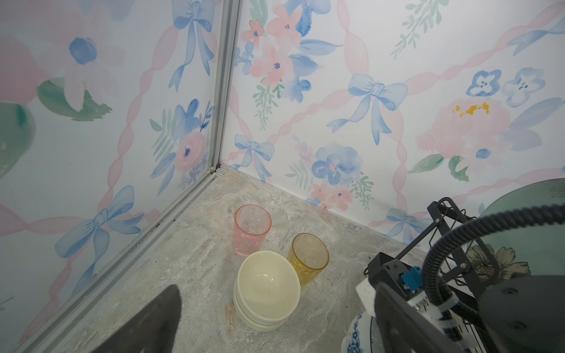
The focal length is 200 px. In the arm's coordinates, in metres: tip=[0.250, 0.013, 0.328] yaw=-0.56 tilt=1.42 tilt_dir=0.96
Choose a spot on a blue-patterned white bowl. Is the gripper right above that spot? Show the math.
Blue-patterned white bowl: at (357, 336)
Spot straight below the gripper: below the picture
Offset right in the picture ≈ 0.148 m
Offset up in the picture ≈ 0.043 m
Picture right, in the arm's axes = (cos(yaw), sin(yaw)) = (cos(-0.56), sin(-0.56)) = (0.847, -0.531)
Picture up, in the arm's axes = (-sin(yaw), cos(yaw)) = (0.531, 0.847)
Move = offset right * picture right + offset up * picture up = 0.148 * (0.847, -0.531) + 0.043 * (0.531, 0.847) = (0.148, -0.042) m
Goal = tip + move = (0.250, 0.013) + (0.148, -0.042) = (0.398, -0.029) m
Distance to move = sqrt(0.148^2 + (-0.042)^2) = 0.154 m
Lined up (within 0.02 m)? 0.154 >= 0.02, so no
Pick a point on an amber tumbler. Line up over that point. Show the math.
Amber tumbler: at (308, 256)
Spot straight below the gripper: below the picture
Offset right in the picture ≈ 0.146 m
Offset up in the picture ≈ 0.205 m
Picture right, in the arm's axes = (cos(yaw), sin(yaw)) = (cos(-0.56), sin(-0.56)) = (0.847, -0.531)
Picture up, in the arm's axes = (-sin(yaw), cos(yaw)) = (0.531, 0.847)
Move = offset right * picture right + offset up * picture up = 0.146 * (0.847, -0.531) + 0.205 * (0.531, 0.847) = (0.233, 0.096) m
Goal = tip + move = (0.250, 0.013) + (0.233, 0.096) = (0.483, 0.109) m
Distance to move = sqrt(0.233^2 + 0.096^2) = 0.252 m
Already lined up (within 0.02 m)? 0.252 >= 0.02, so no
